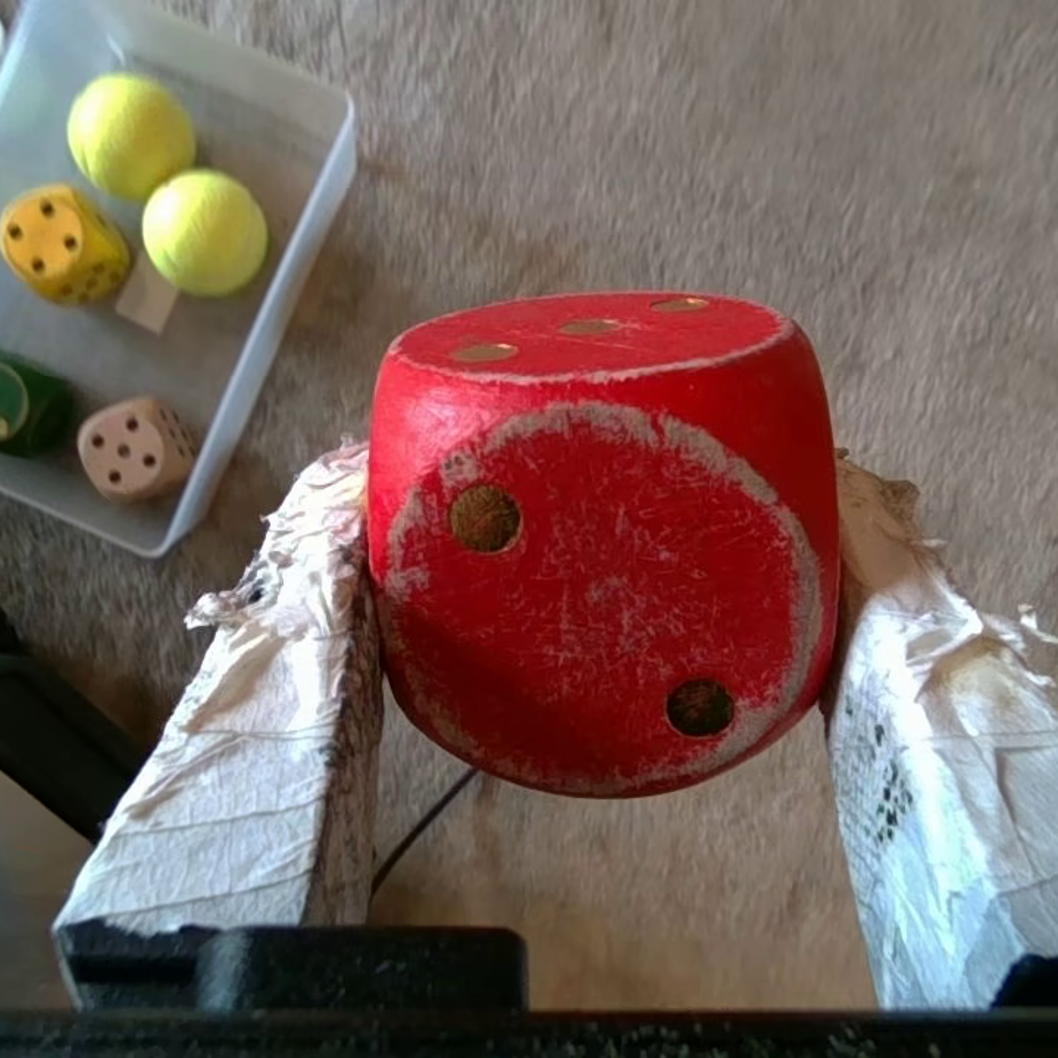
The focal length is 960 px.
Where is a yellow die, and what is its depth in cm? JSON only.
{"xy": [60, 243], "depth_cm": 52.7}
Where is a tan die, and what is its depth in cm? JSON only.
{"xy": [134, 445], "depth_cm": 53.7}
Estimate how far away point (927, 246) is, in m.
0.576
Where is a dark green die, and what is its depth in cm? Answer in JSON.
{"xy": [2, 403], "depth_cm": 53.4}
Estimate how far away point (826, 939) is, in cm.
61.8
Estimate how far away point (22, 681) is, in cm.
40.2
